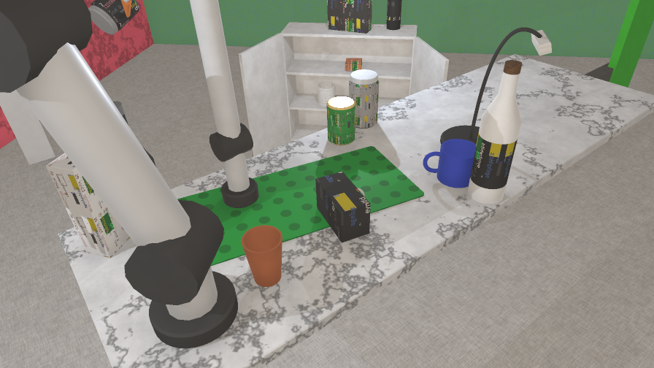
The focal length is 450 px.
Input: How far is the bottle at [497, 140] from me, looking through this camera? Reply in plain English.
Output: Close to 88.8 centimeters.
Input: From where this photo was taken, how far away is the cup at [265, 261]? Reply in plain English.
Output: It's about 75.8 centimeters away.
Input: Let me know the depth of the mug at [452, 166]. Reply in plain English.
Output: About 100.1 centimeters from the camera.
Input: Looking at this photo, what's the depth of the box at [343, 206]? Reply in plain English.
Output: Roughly 85.7 centimeters.
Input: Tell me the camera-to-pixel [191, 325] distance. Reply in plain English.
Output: Close to 70.1 centimeters.
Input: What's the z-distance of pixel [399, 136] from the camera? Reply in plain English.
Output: Pixel [399, 136] sits about 122.4 centimeters away.
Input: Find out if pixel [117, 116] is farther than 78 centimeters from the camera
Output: No
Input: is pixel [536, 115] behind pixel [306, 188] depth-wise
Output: Yes
